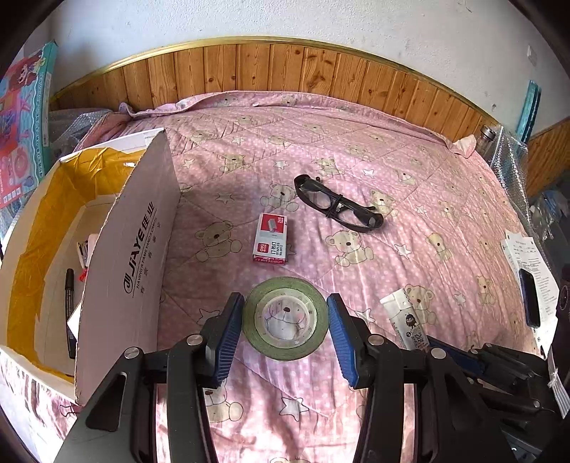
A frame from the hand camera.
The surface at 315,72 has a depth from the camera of 0.48 metres.
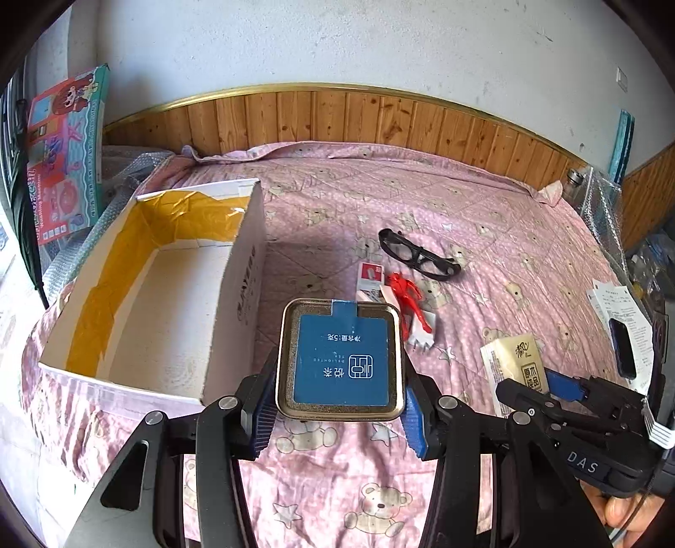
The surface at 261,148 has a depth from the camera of 0.64 metres.
